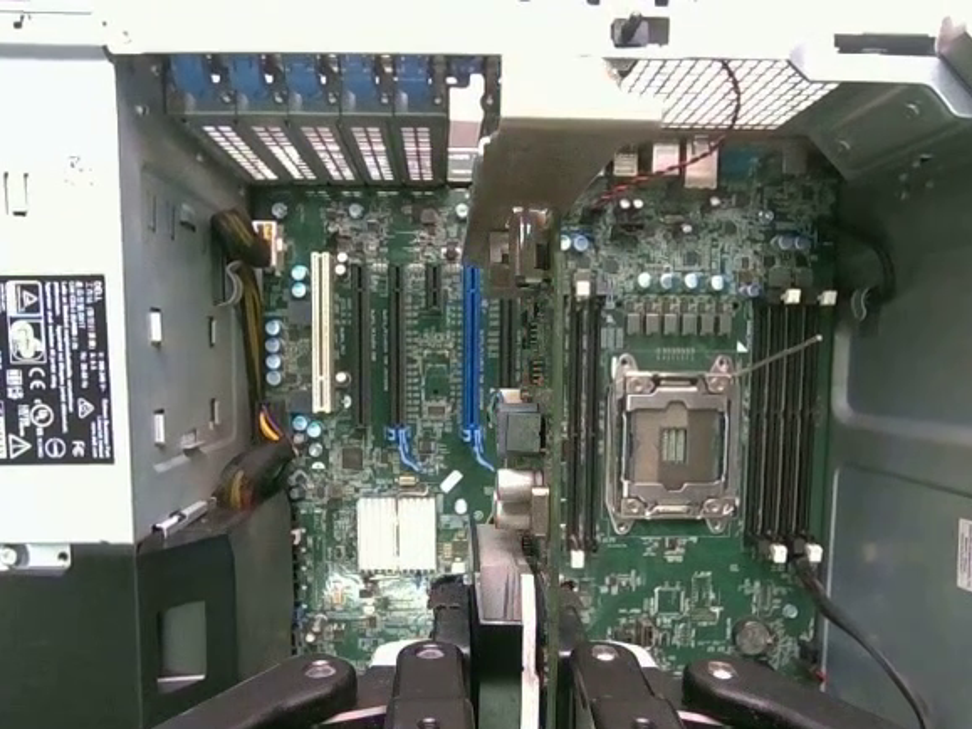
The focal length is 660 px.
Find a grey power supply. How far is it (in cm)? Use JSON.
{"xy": [31, 303], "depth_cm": 22.2}
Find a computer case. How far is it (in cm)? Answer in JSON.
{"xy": [920, 420], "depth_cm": 30.7}
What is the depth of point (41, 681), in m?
0.23
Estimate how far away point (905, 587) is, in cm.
31.8
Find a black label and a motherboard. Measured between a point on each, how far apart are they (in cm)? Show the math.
Black label: pixel (32, 370), depth: about 22.3 cm
Motherboard: pixel (417, 420), depth: about 37.3 cm
Gap across the image: about 12.2 cm
Depth gap = 37.3 - 22.3 = 15.0 cm
Straight-line distance = sqrt(gap across the image^2 + depth gap^2) = sqrt(12.2^2 + 15.0^2) = 19.3 cm
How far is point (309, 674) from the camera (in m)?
0.10
